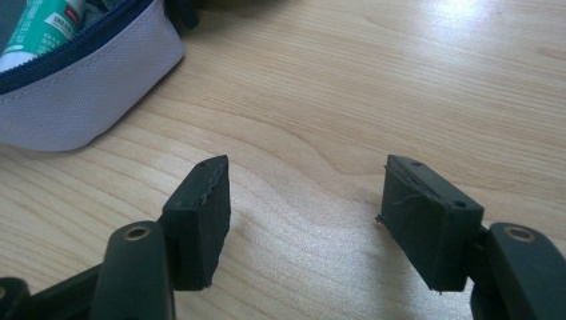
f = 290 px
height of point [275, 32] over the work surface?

0.000 m

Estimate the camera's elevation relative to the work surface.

0.108 m

